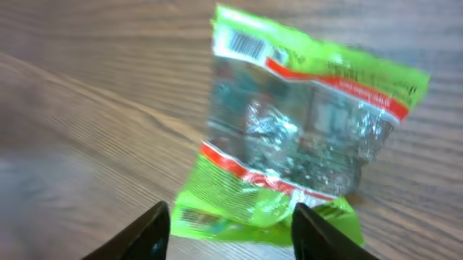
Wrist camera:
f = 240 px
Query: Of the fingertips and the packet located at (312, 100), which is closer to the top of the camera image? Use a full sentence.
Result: The packet located at (312, 100) is nearer the top of the camera image than the fingertips.
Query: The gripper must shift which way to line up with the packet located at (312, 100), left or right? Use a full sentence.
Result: To grasp the packet located at (312, 100), the jaws have to slide right.
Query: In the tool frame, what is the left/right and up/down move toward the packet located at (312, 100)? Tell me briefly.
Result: Go 5.5 cm to the right and 2.4 cm up.
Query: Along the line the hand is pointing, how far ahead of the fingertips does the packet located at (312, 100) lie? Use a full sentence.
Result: The packet located at (312, 100) lies ahead of the gripper tips, along the gripper axis, by 7.9 cm.
